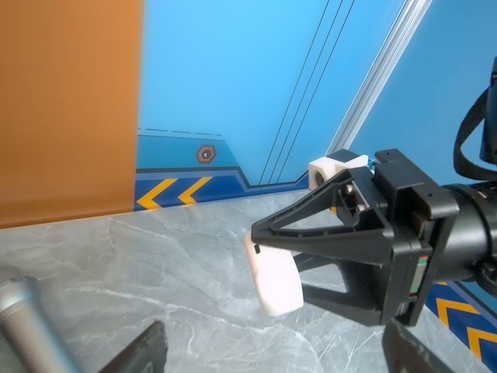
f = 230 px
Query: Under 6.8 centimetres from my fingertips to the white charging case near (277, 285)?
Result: yes
